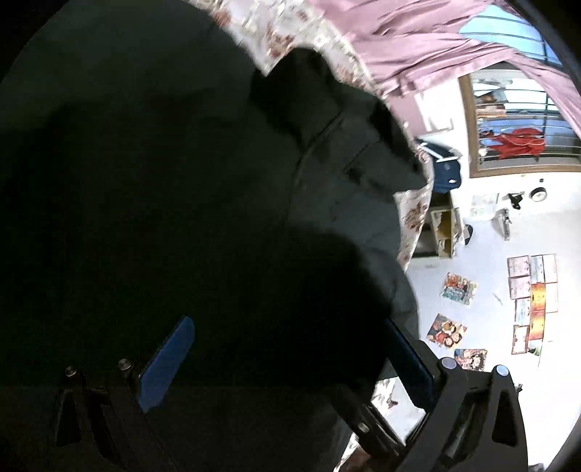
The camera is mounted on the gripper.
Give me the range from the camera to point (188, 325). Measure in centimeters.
10.5
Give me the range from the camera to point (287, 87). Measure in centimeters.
17.4
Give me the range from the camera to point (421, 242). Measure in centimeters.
198.5
